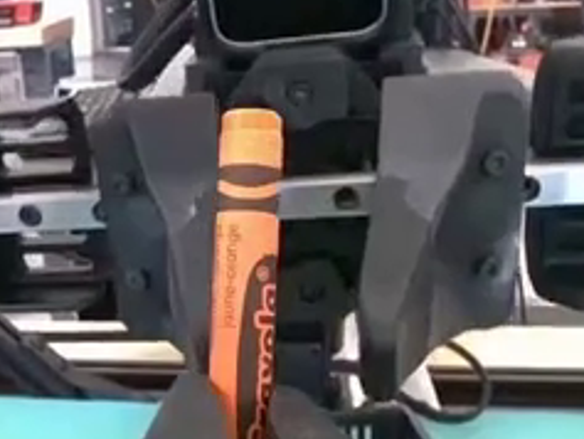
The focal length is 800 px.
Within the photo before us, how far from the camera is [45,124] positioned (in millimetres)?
213

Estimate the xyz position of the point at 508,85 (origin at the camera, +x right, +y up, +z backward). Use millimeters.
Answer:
(44, 27, -177)

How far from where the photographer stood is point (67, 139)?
0.705ft

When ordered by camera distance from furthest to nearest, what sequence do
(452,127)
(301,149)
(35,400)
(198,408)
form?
(35,400) > (301,149) > (452,127) > (198,408)

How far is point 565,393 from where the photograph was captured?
21.25 inches

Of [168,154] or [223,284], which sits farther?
[168,154]

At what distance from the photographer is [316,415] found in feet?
0.310

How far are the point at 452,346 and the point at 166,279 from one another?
15.48 inches

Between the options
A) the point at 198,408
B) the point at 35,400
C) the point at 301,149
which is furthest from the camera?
the point at 35,400

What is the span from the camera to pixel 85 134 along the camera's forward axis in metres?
0.213

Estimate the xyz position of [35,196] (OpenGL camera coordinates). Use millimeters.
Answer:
(-70, 6, -210)

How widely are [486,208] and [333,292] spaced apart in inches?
2.03

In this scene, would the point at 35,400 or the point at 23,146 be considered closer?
the point at 23,146

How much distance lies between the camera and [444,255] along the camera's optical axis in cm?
17.9

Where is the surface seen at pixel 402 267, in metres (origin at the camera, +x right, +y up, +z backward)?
(0.020, -0.009, -0.154)

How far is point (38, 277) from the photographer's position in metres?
0.219

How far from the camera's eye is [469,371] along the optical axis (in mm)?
539

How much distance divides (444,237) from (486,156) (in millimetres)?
19

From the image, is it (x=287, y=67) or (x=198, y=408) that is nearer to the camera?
(x=198, y=408)

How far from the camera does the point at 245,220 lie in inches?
4.27

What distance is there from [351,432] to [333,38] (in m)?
0.253

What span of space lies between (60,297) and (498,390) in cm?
38.4
